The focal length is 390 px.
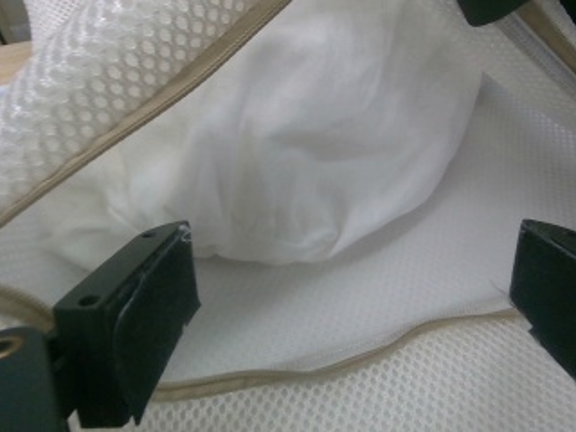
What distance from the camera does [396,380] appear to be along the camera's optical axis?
0.153 metres

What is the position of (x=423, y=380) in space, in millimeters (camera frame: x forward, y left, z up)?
(153, -55, -66)

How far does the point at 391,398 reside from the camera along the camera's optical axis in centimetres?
14.9

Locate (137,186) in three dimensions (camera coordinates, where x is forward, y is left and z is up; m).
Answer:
(0.144, 0.054, 0.011)

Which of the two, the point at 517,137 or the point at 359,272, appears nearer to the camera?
the point at 359,272

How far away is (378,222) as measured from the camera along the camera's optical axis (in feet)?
0.639

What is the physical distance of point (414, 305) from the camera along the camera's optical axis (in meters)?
0.173

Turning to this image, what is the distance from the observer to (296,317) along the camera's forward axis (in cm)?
16.8

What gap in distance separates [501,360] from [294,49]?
15.5 centimetres

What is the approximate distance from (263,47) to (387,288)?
0.383ft

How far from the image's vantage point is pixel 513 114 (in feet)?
0.893

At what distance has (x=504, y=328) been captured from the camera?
0.550 ft

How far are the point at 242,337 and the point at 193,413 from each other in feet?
0.106

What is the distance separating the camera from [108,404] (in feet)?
0.228

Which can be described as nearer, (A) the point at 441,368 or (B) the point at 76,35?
(B) the point at 76,35

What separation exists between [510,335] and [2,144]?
19.6 centimetres

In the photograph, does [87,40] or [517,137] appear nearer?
[87,40]
